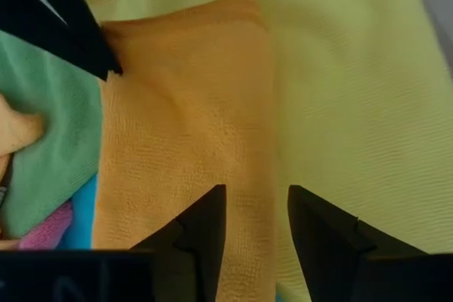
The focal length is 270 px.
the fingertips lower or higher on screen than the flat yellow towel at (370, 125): lower
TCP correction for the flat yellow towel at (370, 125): right by 0.06 meters; up by 0.02 meters
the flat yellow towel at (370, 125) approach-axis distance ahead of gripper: 0.04 meters
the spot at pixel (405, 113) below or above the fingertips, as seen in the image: above
